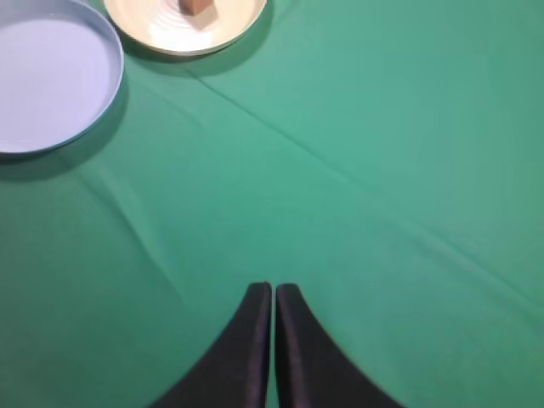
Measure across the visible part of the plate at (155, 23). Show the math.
Actual size ~ 14.3 cm
Edge pixels: (119, 28), (249, 28)
Apparent size = 249 - 119 = 130 px
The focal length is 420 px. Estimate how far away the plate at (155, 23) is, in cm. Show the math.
Depth = focal length * actual size / apparent size = 420 * 14.3 / 130 = 46.2 cm
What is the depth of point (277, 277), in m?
0.412
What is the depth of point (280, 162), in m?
0.449
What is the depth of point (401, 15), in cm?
51.2
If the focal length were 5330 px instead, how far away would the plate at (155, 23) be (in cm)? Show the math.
Depth = focal length * actual size / apparent size = 5330 * 14.3 / 130 = 586.3 cm
